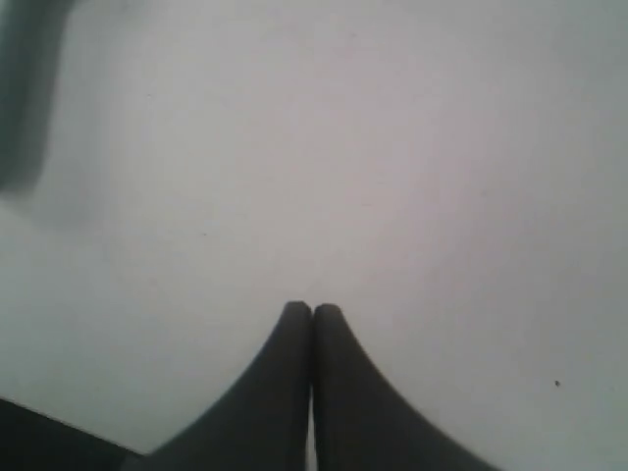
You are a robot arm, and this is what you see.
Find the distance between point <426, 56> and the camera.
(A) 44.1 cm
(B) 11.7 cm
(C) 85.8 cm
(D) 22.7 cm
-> D
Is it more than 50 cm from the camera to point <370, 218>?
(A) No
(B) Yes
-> A
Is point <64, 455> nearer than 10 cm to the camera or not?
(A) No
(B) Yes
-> A
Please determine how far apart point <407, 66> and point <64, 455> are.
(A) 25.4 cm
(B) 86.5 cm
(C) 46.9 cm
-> A
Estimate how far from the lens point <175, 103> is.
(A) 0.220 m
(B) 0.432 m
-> A
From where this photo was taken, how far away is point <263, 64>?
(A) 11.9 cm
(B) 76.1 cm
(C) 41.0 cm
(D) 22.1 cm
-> D
